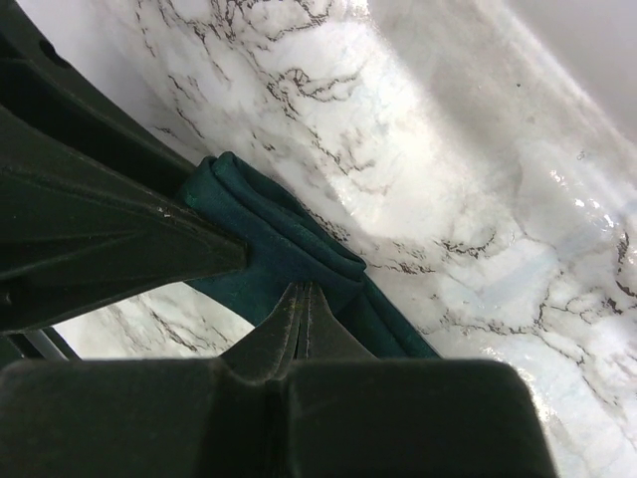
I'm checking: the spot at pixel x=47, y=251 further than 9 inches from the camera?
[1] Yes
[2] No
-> [2] No
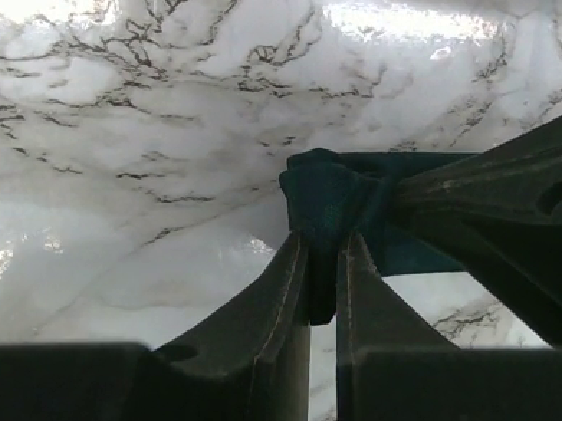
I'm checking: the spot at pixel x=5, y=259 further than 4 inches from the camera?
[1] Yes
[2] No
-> [1] Yes
